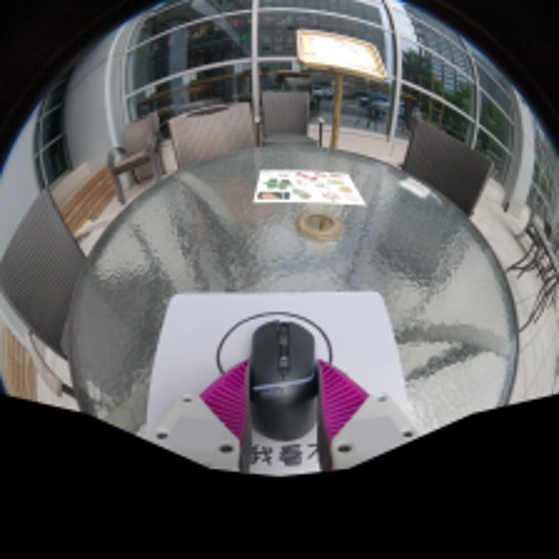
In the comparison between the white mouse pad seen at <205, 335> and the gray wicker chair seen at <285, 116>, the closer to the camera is the white mouse pad.
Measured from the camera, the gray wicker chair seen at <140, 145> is 1.942 m away.
